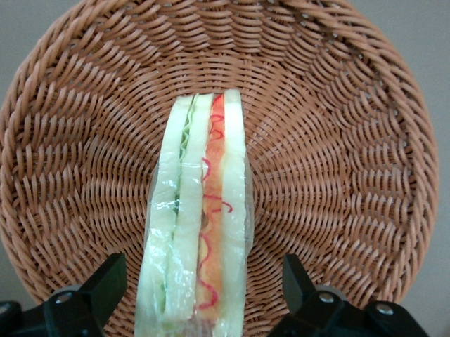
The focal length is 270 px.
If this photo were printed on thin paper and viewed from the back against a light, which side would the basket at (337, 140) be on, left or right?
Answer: left
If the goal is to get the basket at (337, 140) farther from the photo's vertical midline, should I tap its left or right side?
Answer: left
